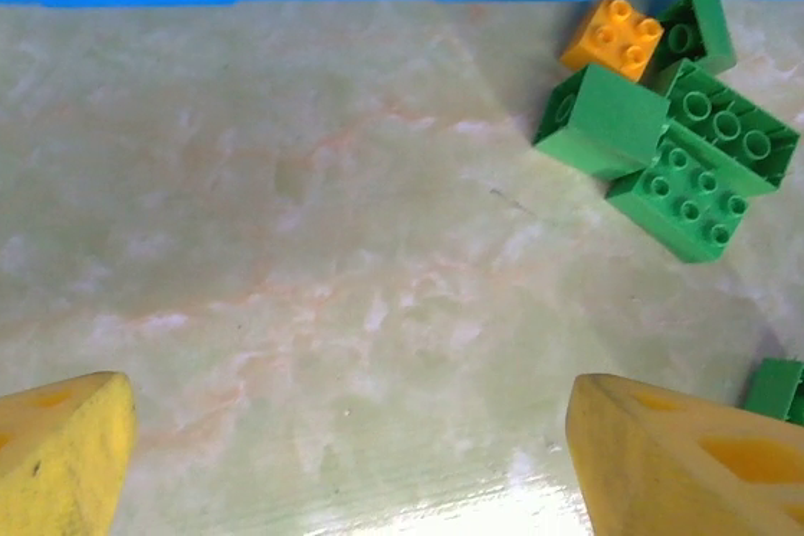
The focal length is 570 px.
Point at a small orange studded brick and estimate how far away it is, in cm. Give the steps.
Location: (617, 39)
Opposite edges: (581, 24), (646, 65)
Span in pixels = sqrt((646 - 581)^2 + (65 - 24)^2) = 77 px
Actual span ≈ 3.4 cm
Distance from the camera = focal length * actual span / span in pixels = 570 * 3.4 / 77 = 25.2 cm
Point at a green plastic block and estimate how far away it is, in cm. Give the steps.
Location: (604, 122)
Opposite edges: (550, 98), (655, 150)
Span in pixels = sqrt((655 - 550)^2 + (150 - 98)^2) = 117 px
Actual span ≈ 5.1 cm
Distance from the camera = focal length * actual span / span in pixels = 570 * 5.1 / 117 = 24.8 cm
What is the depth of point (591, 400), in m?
0.085
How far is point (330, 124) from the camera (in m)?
0.243
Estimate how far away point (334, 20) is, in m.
0.253
